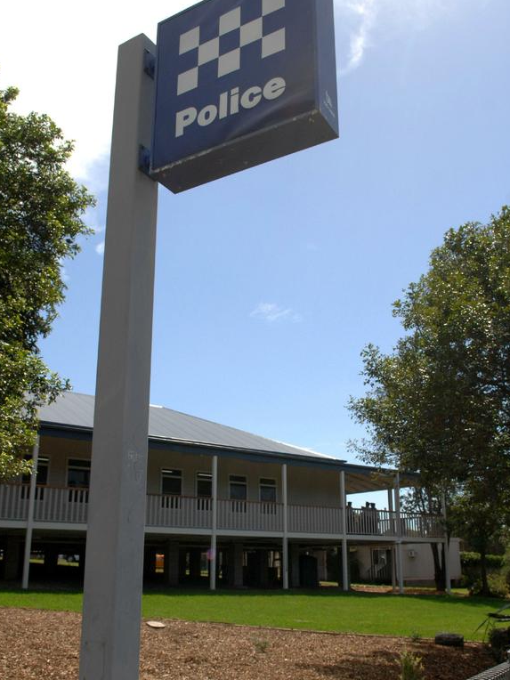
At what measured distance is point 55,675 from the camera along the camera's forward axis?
7185mm

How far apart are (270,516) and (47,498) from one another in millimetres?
7942

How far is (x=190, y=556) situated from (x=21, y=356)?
1811cm

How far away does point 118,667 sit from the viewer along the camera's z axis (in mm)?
2773

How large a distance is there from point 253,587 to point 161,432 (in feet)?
20.9

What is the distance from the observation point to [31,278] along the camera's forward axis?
37.9 feet

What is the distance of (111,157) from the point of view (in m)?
3.52

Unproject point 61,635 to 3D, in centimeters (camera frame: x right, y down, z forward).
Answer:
(-254, 389, 929)

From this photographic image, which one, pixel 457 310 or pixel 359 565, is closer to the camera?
pixel 457 310

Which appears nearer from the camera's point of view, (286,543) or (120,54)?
(120,54)

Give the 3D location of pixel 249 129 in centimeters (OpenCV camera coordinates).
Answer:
(-2, -98, 323)

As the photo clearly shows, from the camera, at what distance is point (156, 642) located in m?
9.56

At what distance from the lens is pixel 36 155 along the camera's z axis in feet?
40.3

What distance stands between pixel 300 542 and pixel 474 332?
63.1ft

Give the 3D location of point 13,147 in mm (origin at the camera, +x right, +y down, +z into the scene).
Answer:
(-4166, -3329, 12032)

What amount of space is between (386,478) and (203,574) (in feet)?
41.0

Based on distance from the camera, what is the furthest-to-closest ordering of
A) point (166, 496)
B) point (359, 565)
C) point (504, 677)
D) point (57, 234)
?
point (359, 565), point (166, 496), point (57, 234), point (504, 677)

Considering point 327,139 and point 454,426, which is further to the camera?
point 454,426

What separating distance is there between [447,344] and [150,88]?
813cm

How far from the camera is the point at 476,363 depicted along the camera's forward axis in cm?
1057

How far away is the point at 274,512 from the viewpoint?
79.5 ft

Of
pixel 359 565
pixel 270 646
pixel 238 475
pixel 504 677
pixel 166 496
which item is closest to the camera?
pixel 504 677

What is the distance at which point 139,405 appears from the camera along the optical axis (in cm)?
312
